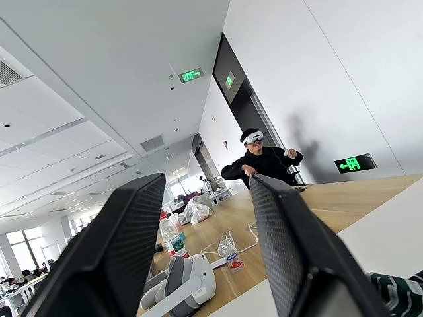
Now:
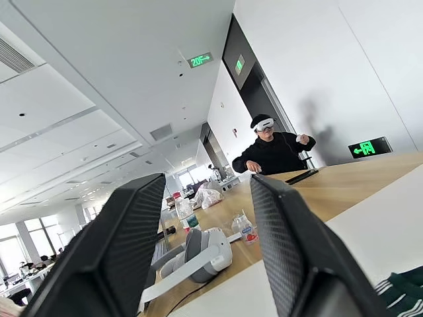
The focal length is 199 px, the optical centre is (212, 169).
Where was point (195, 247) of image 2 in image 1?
[177, 279]
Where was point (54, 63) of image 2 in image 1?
[42, 75]
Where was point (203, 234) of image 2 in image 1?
[186, 262]
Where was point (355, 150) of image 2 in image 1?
[341, 166]
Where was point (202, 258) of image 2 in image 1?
[184, 291]
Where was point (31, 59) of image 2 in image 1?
[18, 71]
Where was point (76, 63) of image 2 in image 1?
[66, 75]
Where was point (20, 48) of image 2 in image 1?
[8, 60]
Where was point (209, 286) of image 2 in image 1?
out of view
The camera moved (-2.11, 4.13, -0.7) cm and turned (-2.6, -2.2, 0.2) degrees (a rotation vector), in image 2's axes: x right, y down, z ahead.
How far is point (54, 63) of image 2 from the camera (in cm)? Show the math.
Same point in image 1: (42, 75)
Lens distortion: small
With the camera's turn undone = (42, 75) rotated by (2.6, 2.2, -0.2) degrees = (51, 67)
Shift in y = 67 − 63 = 4 px, too small to triangulate
Depth ≈ 172.3 cm
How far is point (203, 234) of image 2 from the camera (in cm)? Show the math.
Same point in image 1: (186, 262)
Lens distortion: small
With the camera's turn undone = (186, 262) rotated by (2.6, 2.2, -0.2) degrees = (194, 251)
Shift in y = 251 − 234 = 17 px
Pixels from centre = 251 − 169 = 82 px
Depth = (focal length × move down − pixels from centre × move ahead) ÷ shift = (199 × 4.13 − 82 × (-0.7)) ÷ 17 = (821.87 − (-57.4)) ÷ 17 = 879.27 ÷ 17 = 51.7 cm
